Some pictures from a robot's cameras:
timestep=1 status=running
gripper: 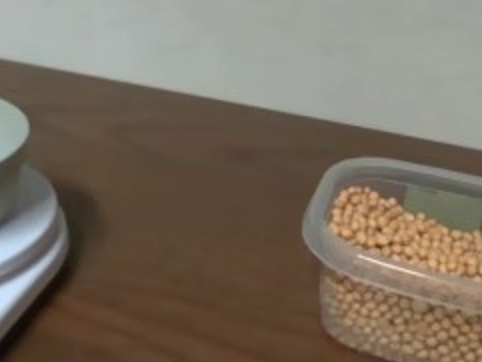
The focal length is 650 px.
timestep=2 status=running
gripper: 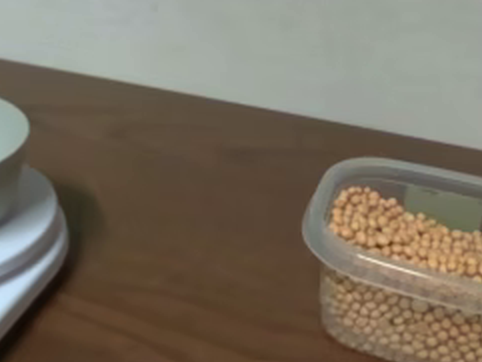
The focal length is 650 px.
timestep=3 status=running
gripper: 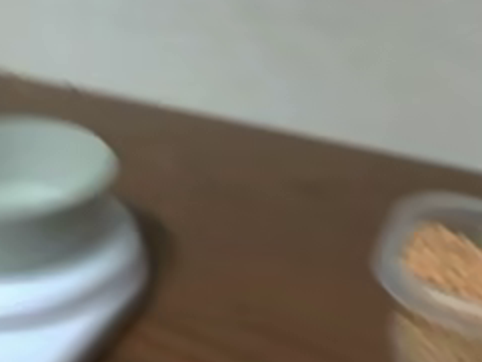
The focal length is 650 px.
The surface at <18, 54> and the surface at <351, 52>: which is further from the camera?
surface at <18, 54>
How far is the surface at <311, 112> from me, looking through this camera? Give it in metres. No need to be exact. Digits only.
0.64
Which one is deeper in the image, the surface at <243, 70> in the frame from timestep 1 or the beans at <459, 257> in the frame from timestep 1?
surface at <243, 70> in the frame from timestep 1
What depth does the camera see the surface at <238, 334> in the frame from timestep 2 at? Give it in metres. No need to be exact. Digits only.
0.36
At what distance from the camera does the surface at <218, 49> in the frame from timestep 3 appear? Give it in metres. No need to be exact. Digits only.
0.64
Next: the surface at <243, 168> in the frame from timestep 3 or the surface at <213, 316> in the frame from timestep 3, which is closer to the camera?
surface at <213, 316> in the frame from timestep 3
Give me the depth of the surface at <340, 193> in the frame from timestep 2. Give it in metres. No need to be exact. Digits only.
0.37
